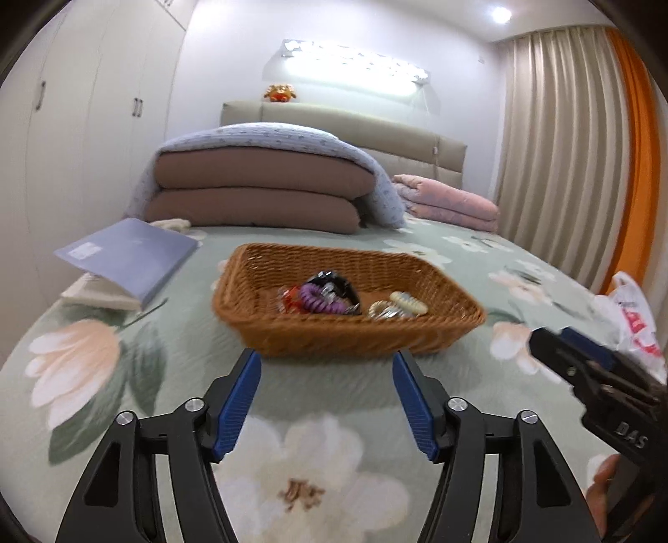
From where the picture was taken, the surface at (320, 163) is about 64.9 centimetres away.
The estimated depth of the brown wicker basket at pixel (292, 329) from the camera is 19.6 centimetres.
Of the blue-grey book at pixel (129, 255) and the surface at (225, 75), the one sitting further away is the surface at (225, 75).
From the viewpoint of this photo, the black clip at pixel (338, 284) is 29.1 centimetres away.
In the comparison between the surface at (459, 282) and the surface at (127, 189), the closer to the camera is the surface at (459, 282).
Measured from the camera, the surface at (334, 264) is 37.0 centimetres away.
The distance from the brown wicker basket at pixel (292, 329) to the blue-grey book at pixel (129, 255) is 32.0 centimetres.
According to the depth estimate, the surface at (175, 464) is 4.7 centimetres from the camera.
